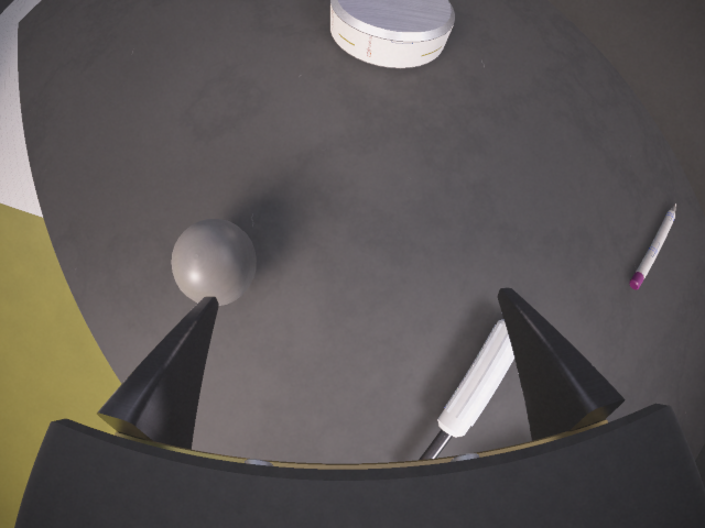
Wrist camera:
So how far away from us is point [167, 44] in this picture? Tell me briefly. -> Measured from the camera, point [167, 44] is 18.1cm away.
What's the depth to the ball located at [214, 261]? Tell me briefly. -> From the lens, the ball located at [214, 261] is about 12.5cm away.
What distance is the can located at [392, 30] from the camera at? Tell me briefly. -> From the viewpoint of this photo, the can located at [392, 30] is 15.1cm away.
What's the depth to point [429, 194]? Tell me briefly. -> The distance from the camera to point [429, 194] is 17.7cm.
Where along the depth axis is the pen located at [653, 250], counting from the camera? Tell me briefly. -> Seen from the camera, the pen located at [653, 250] lies at a depth of 17.7cm.
Give the depth of point [431, 377] relative to the camera. Tell me briefly. -> Point [431, 377] has a depth from the camera of 16.6cm.
